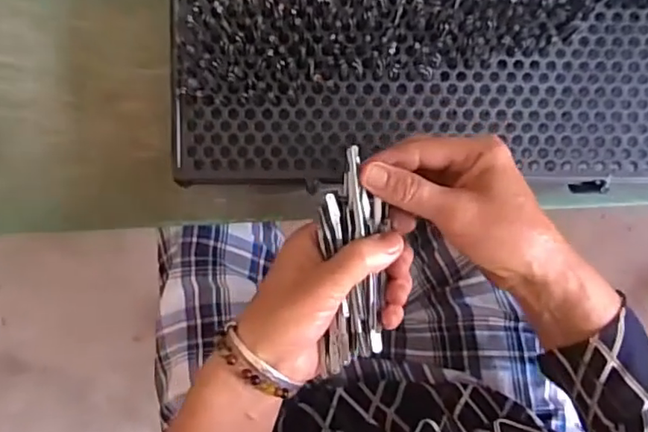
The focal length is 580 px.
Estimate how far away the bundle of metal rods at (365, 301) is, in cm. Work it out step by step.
Opposite edges: (352, 145), (352, 363)
Physical size ≈ 13.1 cm
Apparent size = 363 − 145 = 218 px
Distance from the camera = focal length × physical size ÷ apparent size = 580 × 13.1 ÷ 218 = 34.9 cm
